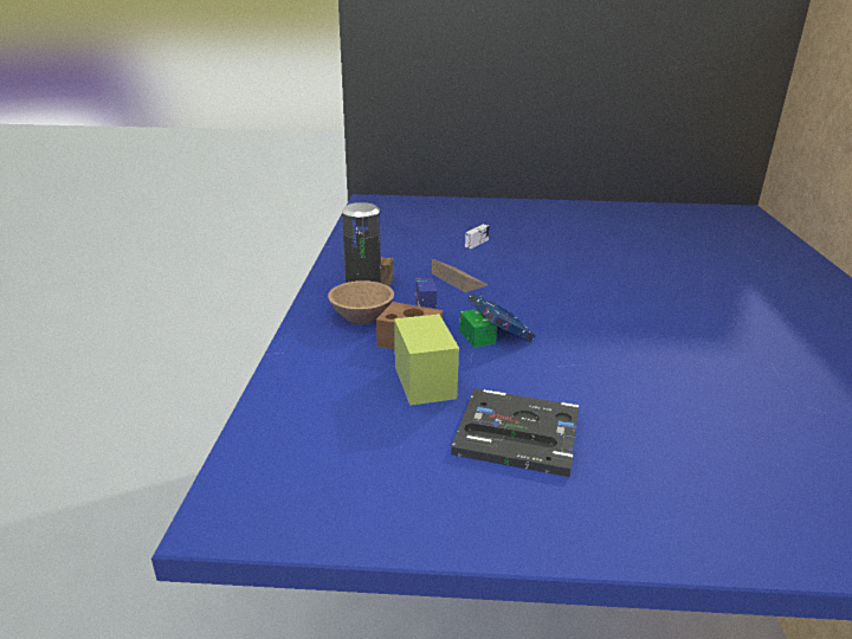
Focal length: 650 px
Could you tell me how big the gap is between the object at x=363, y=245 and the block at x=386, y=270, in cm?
approximately 0.9 cm

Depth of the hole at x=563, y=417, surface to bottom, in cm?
approximately 0.3 cm

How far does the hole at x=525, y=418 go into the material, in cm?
approximately 0.4 cm

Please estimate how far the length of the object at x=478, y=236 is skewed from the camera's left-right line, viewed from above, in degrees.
approximately 53 degrees

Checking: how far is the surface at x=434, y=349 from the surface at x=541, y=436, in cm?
approximately 14.3 cm

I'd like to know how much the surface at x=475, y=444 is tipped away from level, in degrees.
approximately 1 degree

